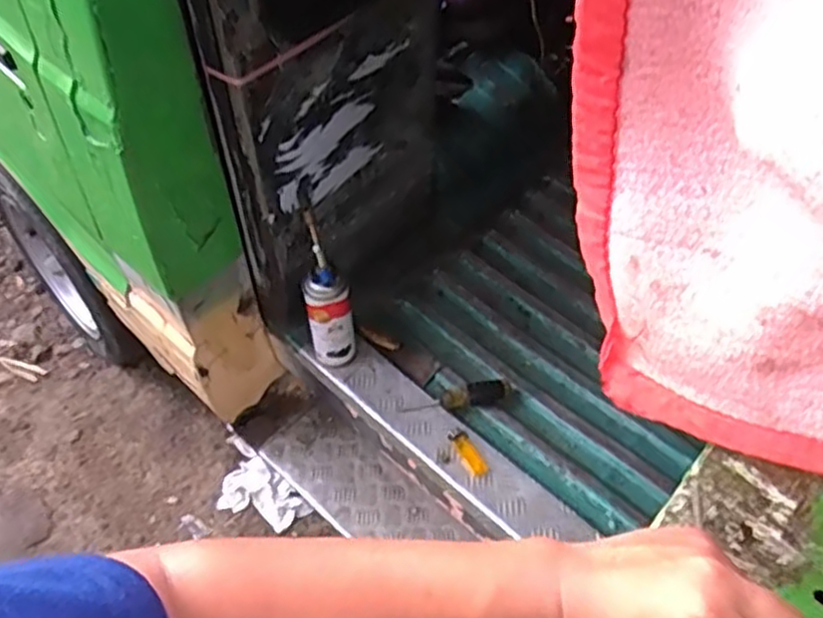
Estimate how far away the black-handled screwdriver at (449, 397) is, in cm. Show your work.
Opposite edges: (401, 409), (511, 392)
Actual span across the view: about 17.2 cm
Apparent span = sqrt((511 - 401)^2 + (409 - 392)^2) = 111 px
Focal length: about 730 px
Depth = focal length * actual span / apparent span = 730 * 17.2 / 111 = 113.1 cm
